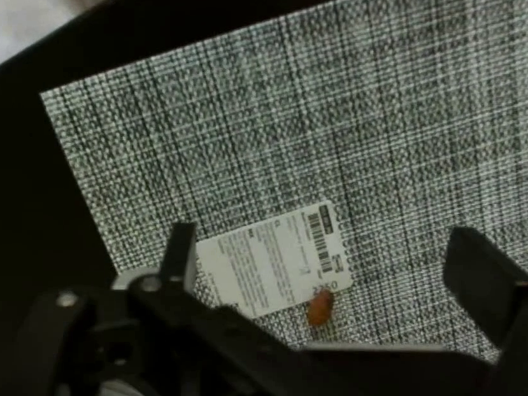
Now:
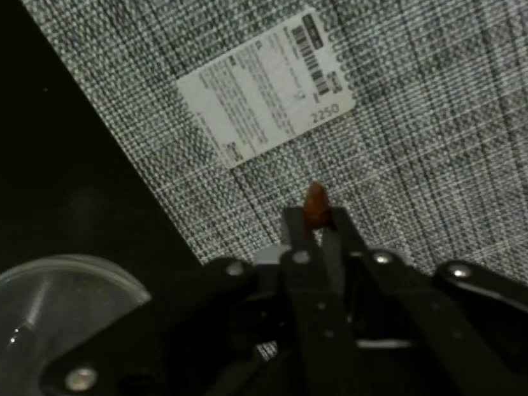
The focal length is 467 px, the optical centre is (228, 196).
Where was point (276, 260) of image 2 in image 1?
on the gripper
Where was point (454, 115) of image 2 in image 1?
[433, 303]
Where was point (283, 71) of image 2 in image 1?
[294, 248]
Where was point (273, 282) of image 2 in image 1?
on the gripper
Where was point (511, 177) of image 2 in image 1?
hidden
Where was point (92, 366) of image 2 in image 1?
on the gripper
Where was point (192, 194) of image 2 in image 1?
hidden
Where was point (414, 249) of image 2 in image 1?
out of view
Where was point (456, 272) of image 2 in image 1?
on the gripper
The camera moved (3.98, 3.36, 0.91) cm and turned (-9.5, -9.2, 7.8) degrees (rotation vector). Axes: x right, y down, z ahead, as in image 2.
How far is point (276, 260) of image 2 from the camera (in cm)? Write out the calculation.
In image 1: it moves with the camera, so can't triangulate
Estimated depth ≈ 13.7 cm
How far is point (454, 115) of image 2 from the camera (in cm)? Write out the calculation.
In image 1: (433, 303)
Lens distortion: small
Without the rotation = (433, 303) rotated by (9.5, 9.2, -7.8) degrees = (533, 194)
Disparity in x = 533 − 454 = 79 px
Pixels from centre = 533 − 228 = 305 px
Depth = (focal length × move right − pixels from centre × move ahead) / disparity = (467 × 3.98 − 305 × 0.91) / 79 = (1858.66 − 277.55) / 79 = 1581.11 / 79 = 20.0 cm
